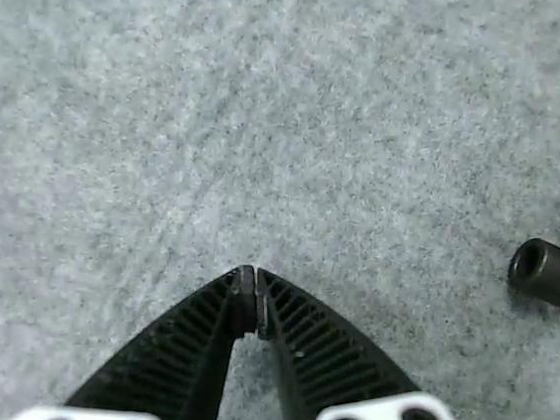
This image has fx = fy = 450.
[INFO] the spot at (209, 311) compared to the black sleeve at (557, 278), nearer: The spot at (209, 311).
